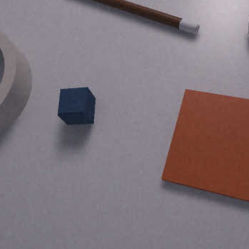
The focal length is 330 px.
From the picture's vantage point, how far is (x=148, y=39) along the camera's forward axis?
25.5cm

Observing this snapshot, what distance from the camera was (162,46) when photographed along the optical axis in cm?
25.0

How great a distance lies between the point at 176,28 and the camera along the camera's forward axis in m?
0.253

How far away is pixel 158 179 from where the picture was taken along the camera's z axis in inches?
8.40

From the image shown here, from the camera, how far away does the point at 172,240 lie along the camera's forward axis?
19.7 centimetres

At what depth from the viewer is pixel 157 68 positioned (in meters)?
0.244

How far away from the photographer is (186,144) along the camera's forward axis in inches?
8.37

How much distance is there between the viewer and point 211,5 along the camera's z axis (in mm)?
253

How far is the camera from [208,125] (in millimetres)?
214
